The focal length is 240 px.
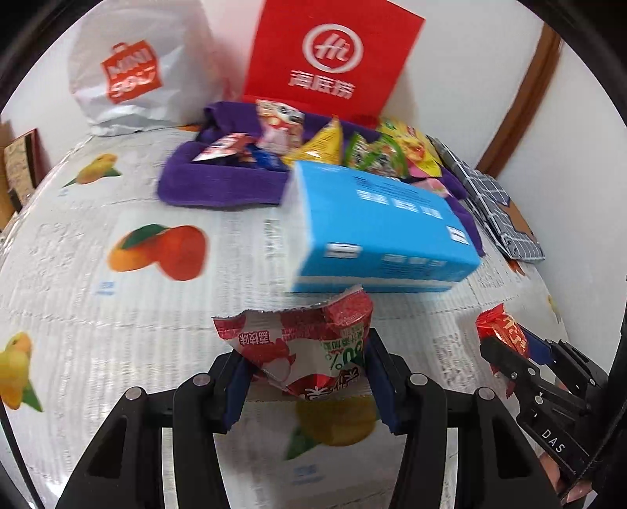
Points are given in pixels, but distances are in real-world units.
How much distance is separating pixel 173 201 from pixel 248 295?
0.358 ft

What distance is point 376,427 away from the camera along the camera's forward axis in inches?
4.71

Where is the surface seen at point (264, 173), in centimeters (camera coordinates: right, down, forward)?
(-3.6, -7.9, 18.0)

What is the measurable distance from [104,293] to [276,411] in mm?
137

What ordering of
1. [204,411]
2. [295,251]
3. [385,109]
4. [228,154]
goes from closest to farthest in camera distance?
[204,411]
[295,251]
[228,154]
[385,109]

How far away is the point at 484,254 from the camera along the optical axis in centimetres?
27.5

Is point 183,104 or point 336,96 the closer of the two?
point 183,104

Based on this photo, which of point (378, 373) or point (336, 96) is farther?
point (336, 96)

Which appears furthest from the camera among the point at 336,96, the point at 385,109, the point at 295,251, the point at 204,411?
the point at 385,109

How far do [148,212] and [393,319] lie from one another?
0.220 meters

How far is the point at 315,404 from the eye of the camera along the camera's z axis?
12.2cm

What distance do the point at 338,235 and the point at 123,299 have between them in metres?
0.144

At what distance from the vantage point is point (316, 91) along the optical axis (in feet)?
0.937

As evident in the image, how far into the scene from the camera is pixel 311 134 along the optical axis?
322 millimetres

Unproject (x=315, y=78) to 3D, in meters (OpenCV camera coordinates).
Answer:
(0.008, -0.284, 0.269)

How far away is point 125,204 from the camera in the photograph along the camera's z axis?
166mm

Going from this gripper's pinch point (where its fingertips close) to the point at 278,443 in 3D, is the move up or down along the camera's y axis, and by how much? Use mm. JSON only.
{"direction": "down", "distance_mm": 55}

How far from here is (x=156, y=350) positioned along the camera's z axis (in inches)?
4.52

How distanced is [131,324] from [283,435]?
0.112m

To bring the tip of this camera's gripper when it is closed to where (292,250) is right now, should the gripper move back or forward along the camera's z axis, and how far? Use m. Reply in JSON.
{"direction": "forward", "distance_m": 0.023}

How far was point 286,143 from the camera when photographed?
236mm

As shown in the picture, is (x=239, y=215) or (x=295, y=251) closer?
(x=295, y=251)

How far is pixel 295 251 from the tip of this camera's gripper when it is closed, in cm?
5.0

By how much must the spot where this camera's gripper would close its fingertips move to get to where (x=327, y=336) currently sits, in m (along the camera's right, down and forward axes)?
(0.006, -0.012, -0.047)

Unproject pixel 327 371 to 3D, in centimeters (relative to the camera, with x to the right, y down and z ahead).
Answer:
(0.7, 3.8, 8.6)

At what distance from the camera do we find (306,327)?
3.26 inches

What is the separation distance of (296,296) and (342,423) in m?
0.088
